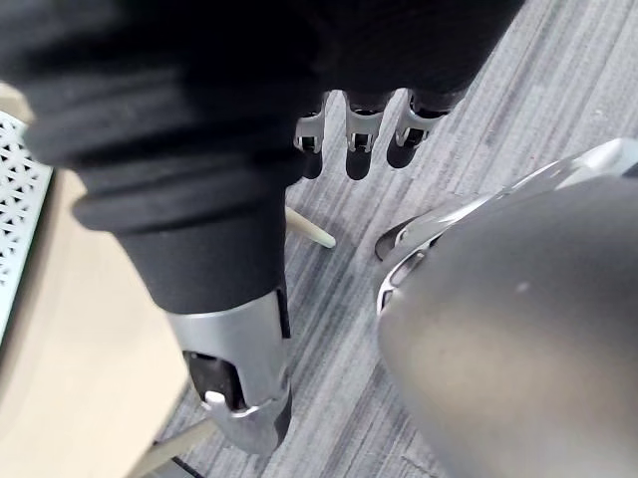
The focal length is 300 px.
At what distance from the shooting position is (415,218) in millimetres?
537

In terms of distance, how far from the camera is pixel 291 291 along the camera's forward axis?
1.911 feet

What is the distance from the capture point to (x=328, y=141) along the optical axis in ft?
1.97

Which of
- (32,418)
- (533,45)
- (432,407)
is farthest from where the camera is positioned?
(533,45)

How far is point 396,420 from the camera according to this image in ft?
1.69

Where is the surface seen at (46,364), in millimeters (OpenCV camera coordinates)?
(-182, 80, 205)

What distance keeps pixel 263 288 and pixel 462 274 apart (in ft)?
0.23

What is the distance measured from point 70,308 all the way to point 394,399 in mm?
493

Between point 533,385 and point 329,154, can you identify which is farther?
point 329,154

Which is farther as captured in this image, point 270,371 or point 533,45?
point 533,45

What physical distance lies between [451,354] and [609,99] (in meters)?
0.66

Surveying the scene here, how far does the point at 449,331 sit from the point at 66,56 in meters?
0.10

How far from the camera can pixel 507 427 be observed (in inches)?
2.86

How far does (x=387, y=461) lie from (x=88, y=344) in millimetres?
516

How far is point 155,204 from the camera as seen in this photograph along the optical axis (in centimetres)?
4.6

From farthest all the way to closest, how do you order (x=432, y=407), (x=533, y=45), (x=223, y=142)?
(x=533, y=45), (x=432, y=407), (x=223, y=142)

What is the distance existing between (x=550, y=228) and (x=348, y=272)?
0.48 metres

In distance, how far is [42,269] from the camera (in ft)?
0.72

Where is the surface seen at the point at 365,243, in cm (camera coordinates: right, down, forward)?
(10.1, -1.2, 55.6)

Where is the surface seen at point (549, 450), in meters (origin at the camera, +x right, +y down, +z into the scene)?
(0.054, 0.045, 0.066)

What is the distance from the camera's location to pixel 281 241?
61 mm

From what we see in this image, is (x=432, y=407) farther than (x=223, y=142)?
Yes

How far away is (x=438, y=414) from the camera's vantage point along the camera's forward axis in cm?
10.0
